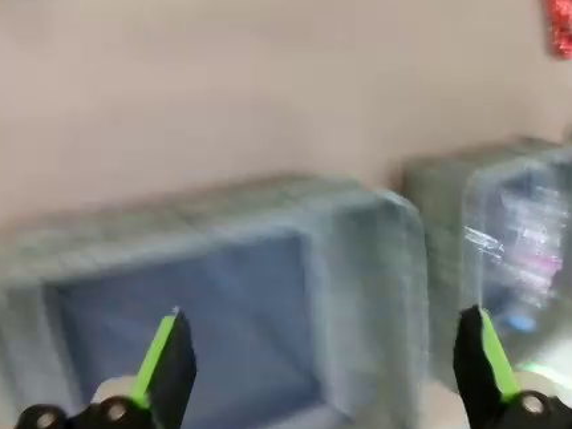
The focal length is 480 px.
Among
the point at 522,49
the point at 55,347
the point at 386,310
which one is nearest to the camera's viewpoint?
the point at 55,347

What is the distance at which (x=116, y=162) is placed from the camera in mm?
307

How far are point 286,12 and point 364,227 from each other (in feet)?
0.591

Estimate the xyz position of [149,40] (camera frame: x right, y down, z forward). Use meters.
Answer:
(-0.095, -0.119, 0.308)

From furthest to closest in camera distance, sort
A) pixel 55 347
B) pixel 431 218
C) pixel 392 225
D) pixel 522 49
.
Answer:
pixel 522 49 → pixel 431 218 → pixel 392 225 → pixel 55 347

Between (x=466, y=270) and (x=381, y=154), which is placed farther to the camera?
(x=381, y=154)

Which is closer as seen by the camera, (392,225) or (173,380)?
(173,380)

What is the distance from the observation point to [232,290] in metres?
0.356

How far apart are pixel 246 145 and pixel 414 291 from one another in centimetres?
16.4

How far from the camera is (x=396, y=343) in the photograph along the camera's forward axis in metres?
0.366

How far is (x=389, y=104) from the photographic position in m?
0.423

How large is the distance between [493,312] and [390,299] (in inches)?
9.65

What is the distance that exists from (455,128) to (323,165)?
173mm

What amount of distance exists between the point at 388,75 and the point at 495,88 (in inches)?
6.74

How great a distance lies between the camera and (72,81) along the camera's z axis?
285 mm

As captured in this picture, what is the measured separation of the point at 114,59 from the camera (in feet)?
0.975

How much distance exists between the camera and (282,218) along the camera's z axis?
0.273 metres

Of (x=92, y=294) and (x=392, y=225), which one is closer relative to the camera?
(x=92, y=294)

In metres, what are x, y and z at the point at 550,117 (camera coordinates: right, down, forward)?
(0.356, -0.129, 0.574)

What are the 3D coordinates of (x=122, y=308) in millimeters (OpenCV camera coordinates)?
(-112, 65, 314)

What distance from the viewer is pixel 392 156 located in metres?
0.429

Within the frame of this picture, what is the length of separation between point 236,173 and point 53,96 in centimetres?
14.3

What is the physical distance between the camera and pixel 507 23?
20.15 inches
